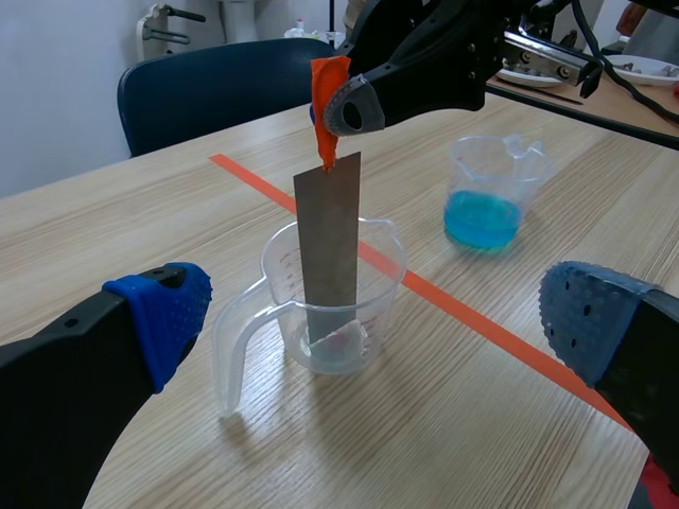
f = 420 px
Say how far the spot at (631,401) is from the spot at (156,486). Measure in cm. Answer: I'd say 25.2 centimetres.
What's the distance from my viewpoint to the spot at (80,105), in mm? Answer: It's 1666 millimetres away.
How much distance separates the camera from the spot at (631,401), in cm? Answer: The spot at (631,401) sits about 7.8 centimetres away.
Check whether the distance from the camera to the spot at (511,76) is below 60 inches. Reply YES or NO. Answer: YES
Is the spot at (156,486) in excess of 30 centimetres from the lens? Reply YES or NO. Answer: NO
